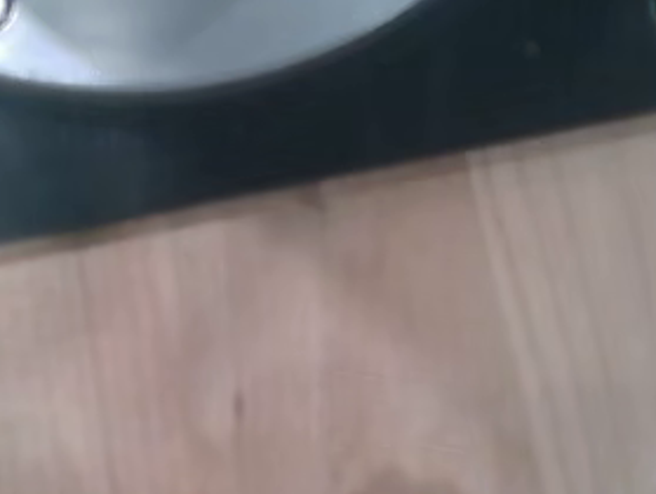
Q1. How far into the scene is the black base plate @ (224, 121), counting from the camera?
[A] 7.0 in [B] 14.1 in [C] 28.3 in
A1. A

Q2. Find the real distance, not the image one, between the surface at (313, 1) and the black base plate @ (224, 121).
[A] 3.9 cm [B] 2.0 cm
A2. B

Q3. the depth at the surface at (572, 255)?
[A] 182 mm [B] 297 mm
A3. A

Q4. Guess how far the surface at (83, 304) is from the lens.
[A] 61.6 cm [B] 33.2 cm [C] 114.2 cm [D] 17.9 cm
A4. D

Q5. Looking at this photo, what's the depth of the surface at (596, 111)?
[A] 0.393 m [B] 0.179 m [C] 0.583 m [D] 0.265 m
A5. B

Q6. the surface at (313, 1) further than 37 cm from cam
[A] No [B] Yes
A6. A

